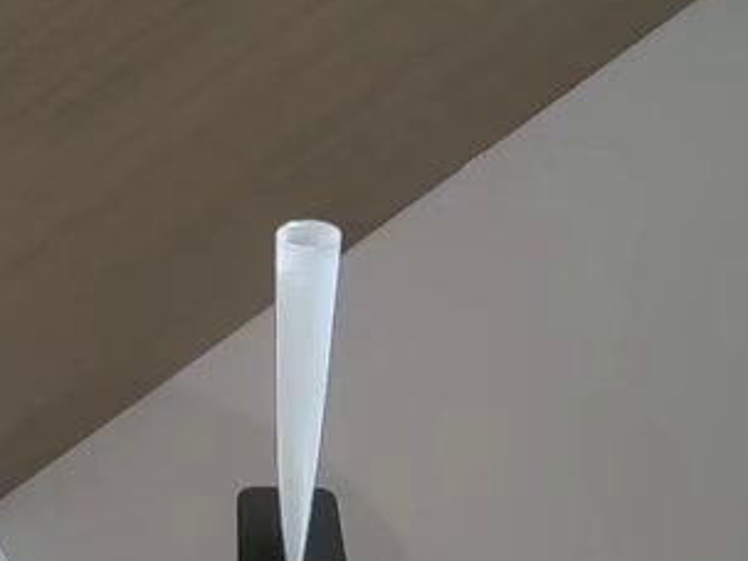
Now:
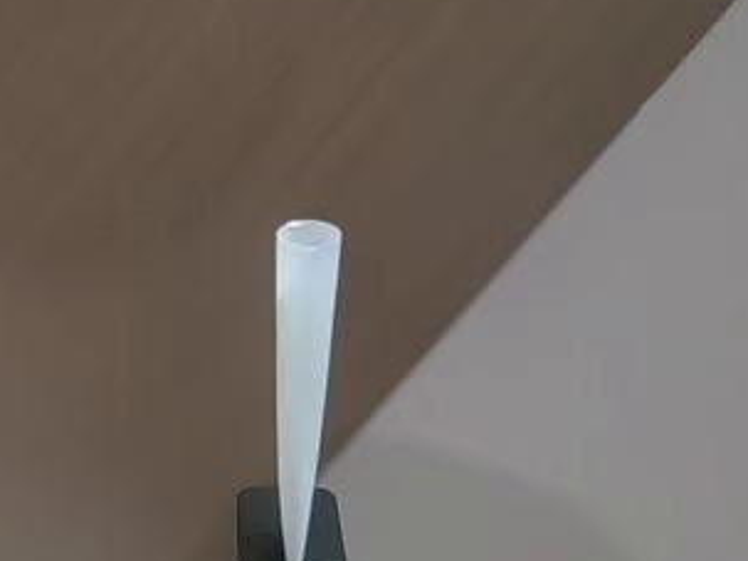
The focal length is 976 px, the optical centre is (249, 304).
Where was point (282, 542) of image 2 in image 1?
on the gripper
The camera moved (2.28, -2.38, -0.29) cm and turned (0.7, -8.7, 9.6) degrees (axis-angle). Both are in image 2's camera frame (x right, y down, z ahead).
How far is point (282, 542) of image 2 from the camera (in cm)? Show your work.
Same point in image 1: it moves with the camera, so can't triangulate
Estimated depth ≈ 16.3 cm
